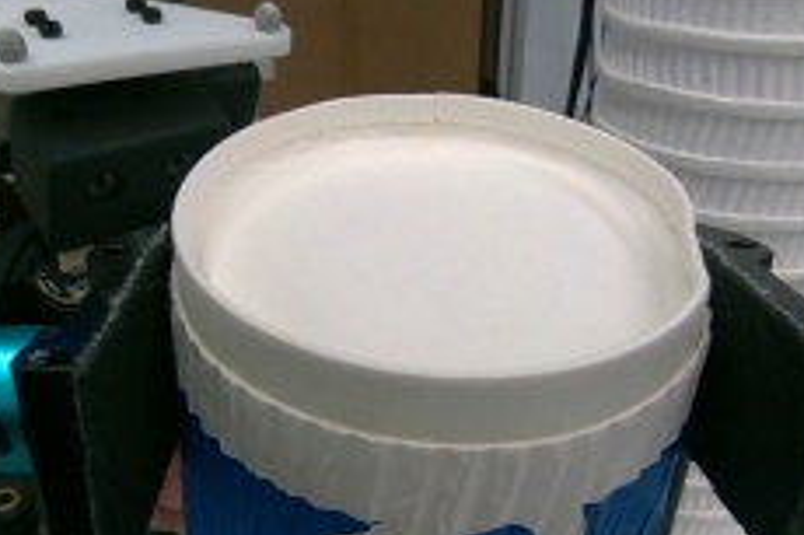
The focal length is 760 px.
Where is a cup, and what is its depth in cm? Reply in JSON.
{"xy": [438, 284], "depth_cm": 8.0}
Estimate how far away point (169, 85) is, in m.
0.17
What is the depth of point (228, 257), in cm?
8.2
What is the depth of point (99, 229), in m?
0.17
